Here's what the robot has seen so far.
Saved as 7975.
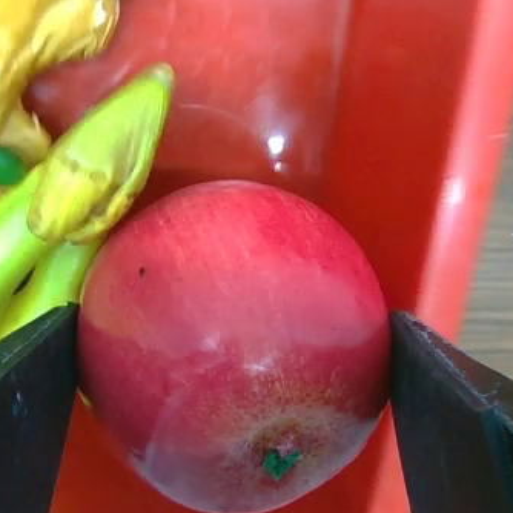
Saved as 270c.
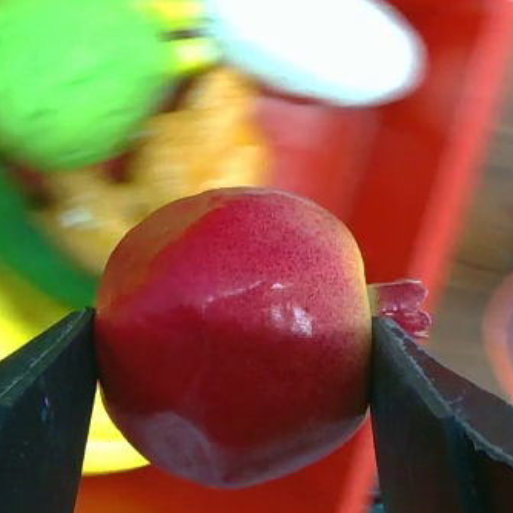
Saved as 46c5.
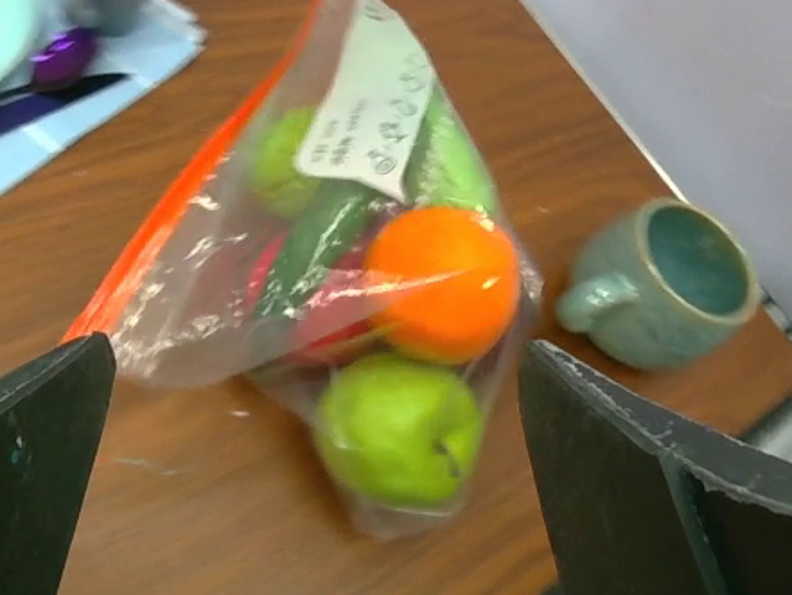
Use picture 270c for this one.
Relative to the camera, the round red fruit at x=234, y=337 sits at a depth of 4.5in.
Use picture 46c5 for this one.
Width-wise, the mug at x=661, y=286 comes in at 4.7in.
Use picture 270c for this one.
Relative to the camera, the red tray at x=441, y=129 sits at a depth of 11.1in.
